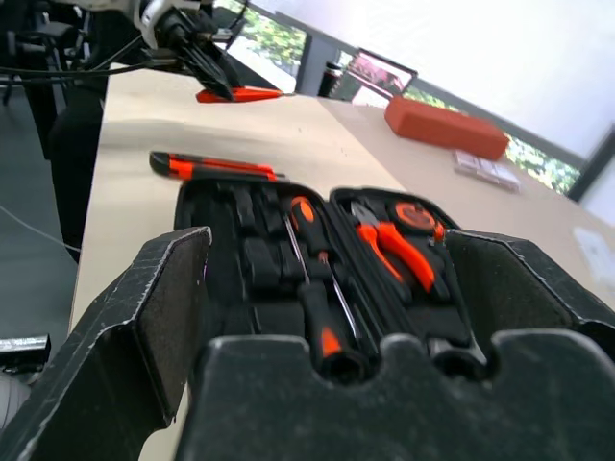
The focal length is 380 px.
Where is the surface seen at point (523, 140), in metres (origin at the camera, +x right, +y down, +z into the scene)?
(0.493, -0.194, 0.838)

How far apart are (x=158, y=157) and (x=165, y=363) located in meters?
0.366

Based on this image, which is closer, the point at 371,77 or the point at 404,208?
the point at 404,208

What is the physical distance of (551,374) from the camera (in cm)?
4.4

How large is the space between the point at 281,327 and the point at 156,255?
186 millimetres

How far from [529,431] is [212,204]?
0.338 meters

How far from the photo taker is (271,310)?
0.840 ft

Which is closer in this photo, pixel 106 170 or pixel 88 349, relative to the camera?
pixel 88 349

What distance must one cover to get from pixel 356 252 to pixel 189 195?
0.535 ft

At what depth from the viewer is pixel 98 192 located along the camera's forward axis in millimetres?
353

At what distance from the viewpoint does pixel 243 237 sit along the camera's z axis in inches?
12.78

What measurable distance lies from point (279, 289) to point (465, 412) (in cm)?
24.2

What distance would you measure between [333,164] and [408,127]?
23.7 centimetres

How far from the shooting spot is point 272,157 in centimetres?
50.5

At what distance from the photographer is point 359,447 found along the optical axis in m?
0.038

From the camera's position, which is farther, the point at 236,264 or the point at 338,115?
the point at 338,115

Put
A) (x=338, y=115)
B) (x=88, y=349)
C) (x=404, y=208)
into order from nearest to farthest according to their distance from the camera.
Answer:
(x=88, y=349)
(x=404, y=208)
(x=338, y=115)

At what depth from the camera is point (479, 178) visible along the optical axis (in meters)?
0.663

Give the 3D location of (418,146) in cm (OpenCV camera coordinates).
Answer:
(22.6, -15.8, 73.5)

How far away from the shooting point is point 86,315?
0.059 m

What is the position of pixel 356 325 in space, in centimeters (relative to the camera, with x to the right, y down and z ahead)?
(3.8, 6.8, 26.4)

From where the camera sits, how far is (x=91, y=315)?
0.059 m

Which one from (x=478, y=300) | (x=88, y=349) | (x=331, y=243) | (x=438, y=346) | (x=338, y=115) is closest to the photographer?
(x=88, y=349)
